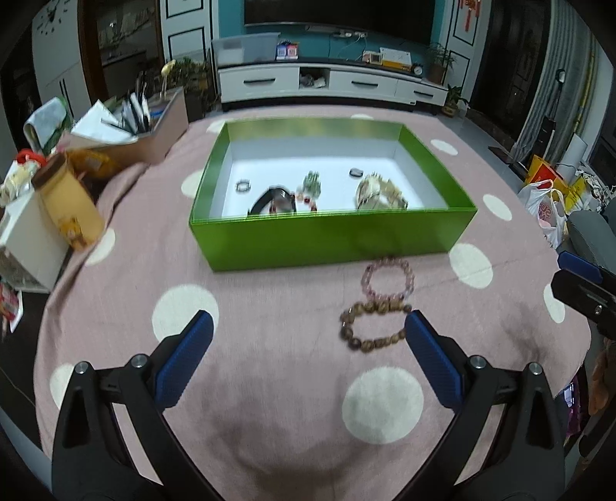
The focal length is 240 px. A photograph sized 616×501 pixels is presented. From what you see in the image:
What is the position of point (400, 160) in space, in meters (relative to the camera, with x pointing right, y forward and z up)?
(0.151, 0.350, 0.137)

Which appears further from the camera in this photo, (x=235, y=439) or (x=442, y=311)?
(x=442, y=311)

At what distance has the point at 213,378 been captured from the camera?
162 millimetres

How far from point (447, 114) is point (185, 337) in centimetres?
280.4

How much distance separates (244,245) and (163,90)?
394 millimetres

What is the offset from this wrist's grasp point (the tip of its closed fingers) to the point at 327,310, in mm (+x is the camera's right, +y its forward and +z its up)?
(18, 78, -25)

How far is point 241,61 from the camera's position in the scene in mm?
1293

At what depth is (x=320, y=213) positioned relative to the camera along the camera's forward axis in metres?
0.180

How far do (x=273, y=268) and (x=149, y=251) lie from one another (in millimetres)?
156

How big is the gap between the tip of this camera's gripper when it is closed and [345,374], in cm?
8.9

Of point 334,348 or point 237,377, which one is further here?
point 334,348

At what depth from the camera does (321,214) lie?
0.180 meters

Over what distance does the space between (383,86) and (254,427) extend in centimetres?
216.7

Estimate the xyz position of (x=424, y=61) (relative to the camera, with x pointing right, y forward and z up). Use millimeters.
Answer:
(1143, 1590, 1803)

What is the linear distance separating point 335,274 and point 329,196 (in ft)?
0.377

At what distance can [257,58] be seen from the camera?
4.313ft

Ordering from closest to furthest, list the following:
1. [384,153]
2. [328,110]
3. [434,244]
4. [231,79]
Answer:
[434,244], [384,153], [328,110], [231,79]

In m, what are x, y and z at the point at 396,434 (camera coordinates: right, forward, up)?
(0.072, 0.136, -0.155)

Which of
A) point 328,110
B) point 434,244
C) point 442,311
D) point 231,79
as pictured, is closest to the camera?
point 442,311

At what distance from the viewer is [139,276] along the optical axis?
0.215 metres

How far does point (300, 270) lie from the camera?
233mm

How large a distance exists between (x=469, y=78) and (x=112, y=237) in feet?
10.408

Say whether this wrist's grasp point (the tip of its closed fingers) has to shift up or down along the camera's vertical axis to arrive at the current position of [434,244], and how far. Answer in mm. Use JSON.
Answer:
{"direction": "up", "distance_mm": 34}

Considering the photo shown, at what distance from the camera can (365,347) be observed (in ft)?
0.602

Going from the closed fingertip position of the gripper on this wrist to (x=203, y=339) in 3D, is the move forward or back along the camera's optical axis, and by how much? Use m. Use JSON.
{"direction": "back", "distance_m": 0.036}

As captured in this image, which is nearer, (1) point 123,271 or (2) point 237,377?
(2) point 237,377

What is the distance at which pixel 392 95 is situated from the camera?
166.0cm
